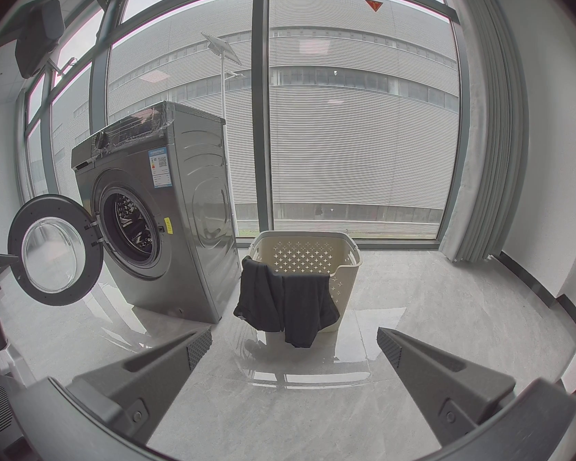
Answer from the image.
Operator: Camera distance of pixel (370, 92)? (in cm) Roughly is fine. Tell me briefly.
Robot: Around 92 cm.
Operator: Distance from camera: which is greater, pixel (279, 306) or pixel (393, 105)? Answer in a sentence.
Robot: It would be pixel (393, 105).
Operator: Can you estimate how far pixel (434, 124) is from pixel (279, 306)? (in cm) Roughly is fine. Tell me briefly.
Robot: Roughly 153 cm in a straight line.
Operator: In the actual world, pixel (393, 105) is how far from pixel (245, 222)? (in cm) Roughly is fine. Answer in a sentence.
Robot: I'd say 134 cm.
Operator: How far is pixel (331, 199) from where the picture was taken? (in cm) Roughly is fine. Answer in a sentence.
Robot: It's 123 cm away.
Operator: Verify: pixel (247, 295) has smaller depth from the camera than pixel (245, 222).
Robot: yes
